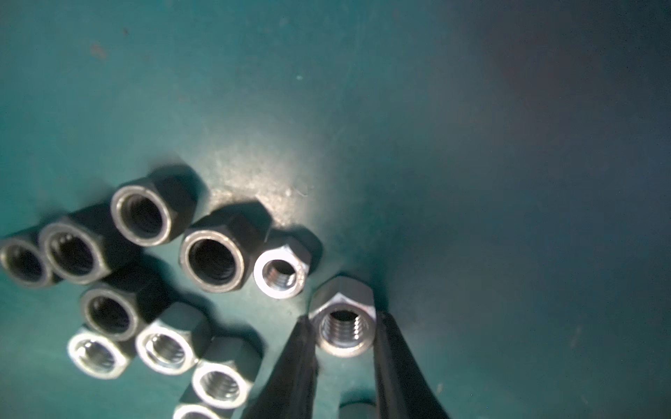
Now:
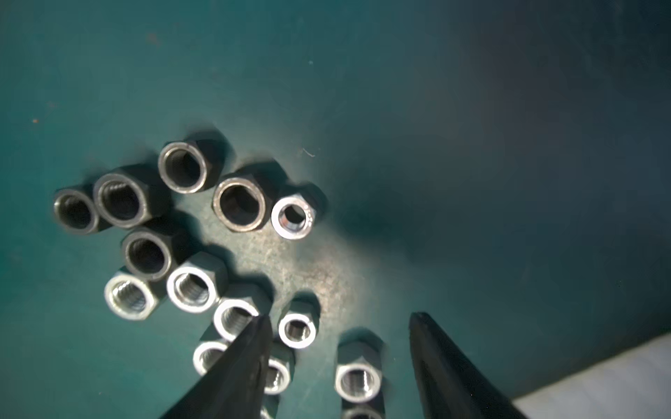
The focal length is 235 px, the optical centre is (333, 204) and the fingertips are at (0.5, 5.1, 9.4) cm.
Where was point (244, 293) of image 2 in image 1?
[226, 354]
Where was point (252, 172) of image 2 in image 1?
[225, 222]
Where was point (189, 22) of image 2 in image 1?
[141, 28]
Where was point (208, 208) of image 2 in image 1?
[176, 263]
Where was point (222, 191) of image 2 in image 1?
[189, 246]
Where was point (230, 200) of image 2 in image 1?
[202, 253]
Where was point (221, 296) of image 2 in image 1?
[200, 357]
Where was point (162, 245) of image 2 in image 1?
[125, 304]
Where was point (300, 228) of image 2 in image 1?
[290, 285]
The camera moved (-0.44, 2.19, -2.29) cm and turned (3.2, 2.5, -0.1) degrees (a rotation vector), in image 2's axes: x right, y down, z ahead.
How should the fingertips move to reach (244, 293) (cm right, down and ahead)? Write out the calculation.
Match in image 1: (226, 354)
Lens distortion: small
Without the rotation = (226, 354) rotated by (-3.2, -2.5, 0.1) degrees = (209, 377)
Parallax in y = 377 − 293 = 84 px
Pixels from centre = 377 − 204 = 173 px
Depth = (focal length × move down − pixels from centre × move ahead) ÷ parallax = (235 × 2.19 − 173 × (-2.29)) ÷ 84 = (514.65 − (-396.17)) ÷ 84 = 910.82 ÷ 84 = 10.8 cm
Right of the camera ≈ -4.1 cm
Down from the camera ≈ 3.8 cm
From the fingertips = (right, down, depth) − fingertips = (-4.1, 3.8, 10.8) − (0.5, 5.1, 9.4) = (-4.6, -1.3, 1.4) cm
Is that point where the fingertips would close? no
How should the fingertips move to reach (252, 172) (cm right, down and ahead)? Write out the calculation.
Match in image 1: (225, 222)
Lens distortion: small
Without the rotation = (225, 222) rotated by (-3.2, -2.5, 0.1) degrees = (212, 236)
Parallax in y = 236 − 172 = 64 px
Pixels from centre = 236 − 204 = 32 px
Depth = (focal length × move down − pixels from centre × move ahead) ÷ parallax = (235 × 2.19 − 32 × (-2.29)) ÷ 64 = (514.65 − (-73.28)) ÷ 64 = 587.93 ÷ 64 = 9.2 cm
Right of the camera = (x − centre x) × depth ÷ focal length = (252 − 333) × 9.2 ÷ 235 = -3.2 cm
Down from the camera = (y − centre y) × depth ÷ focal length = (172 − 204) × 9.2 ÷ 235 = -1.3 cm
From the fingertips = (right, down, depth) − fingertips = (-3.2, -1.3, 9.2) − (0.5, 5.1, 9.4) = (-3.7, -6.4, -0.2) cm
Is that point where the fingertips would close? no
